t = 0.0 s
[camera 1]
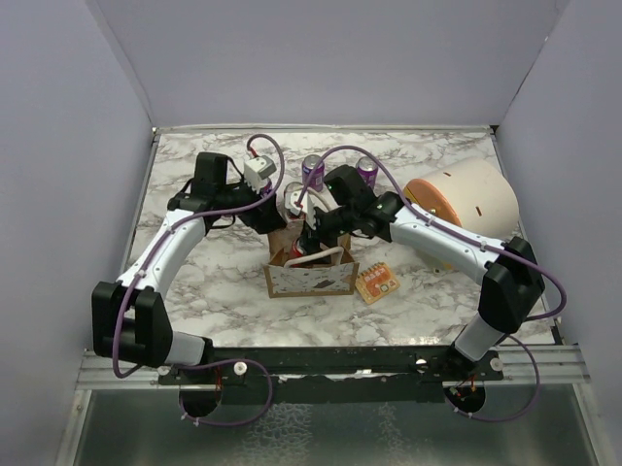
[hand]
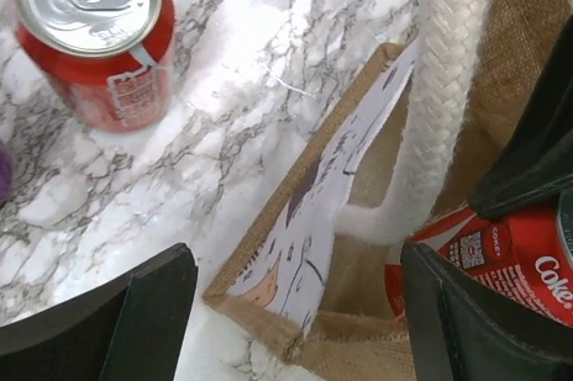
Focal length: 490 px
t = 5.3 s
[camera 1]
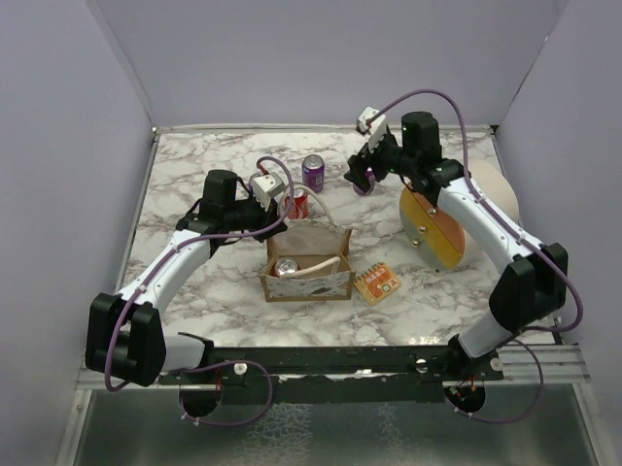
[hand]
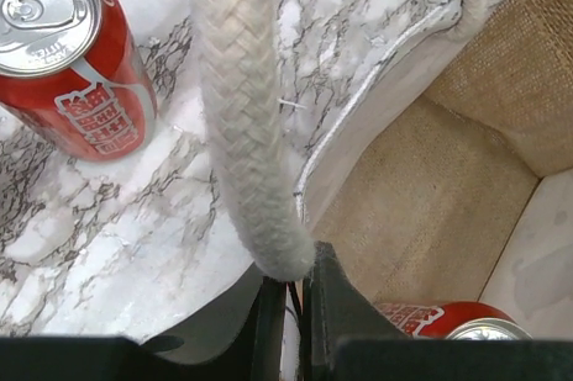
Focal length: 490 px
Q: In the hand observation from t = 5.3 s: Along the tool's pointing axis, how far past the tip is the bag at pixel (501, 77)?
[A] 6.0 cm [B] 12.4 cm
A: B
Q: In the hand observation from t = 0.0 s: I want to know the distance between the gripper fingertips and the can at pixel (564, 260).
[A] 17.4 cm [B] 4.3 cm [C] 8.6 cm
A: C
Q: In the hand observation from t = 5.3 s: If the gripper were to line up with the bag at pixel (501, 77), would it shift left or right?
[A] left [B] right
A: B
